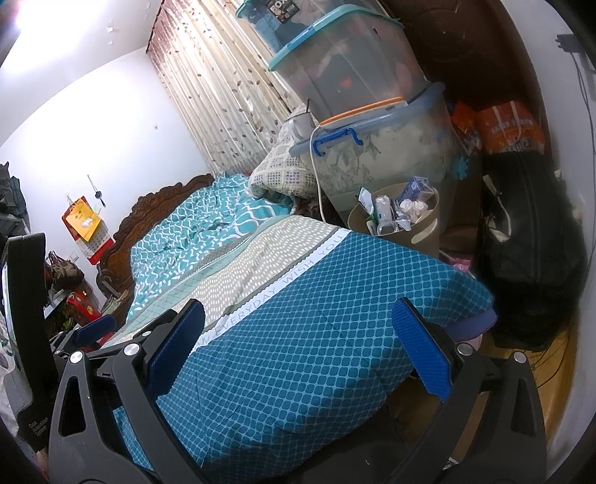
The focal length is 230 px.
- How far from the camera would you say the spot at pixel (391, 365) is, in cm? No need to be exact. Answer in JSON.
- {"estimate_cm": 21}
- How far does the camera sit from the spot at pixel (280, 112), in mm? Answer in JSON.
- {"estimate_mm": 1443}
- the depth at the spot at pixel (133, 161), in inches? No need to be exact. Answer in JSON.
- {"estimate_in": 79}
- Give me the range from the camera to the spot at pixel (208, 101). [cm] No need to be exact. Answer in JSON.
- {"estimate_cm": 181}
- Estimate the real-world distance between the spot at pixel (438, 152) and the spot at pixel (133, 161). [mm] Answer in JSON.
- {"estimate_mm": 2753}
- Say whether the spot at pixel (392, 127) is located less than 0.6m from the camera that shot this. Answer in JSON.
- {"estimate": true}
